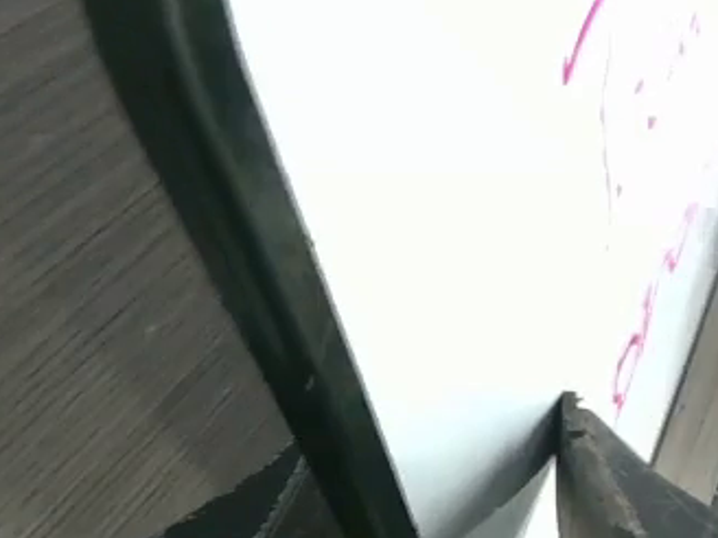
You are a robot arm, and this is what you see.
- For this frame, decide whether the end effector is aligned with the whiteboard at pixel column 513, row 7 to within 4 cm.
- no
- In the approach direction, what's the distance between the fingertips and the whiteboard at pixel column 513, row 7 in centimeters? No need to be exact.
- about 1 cm
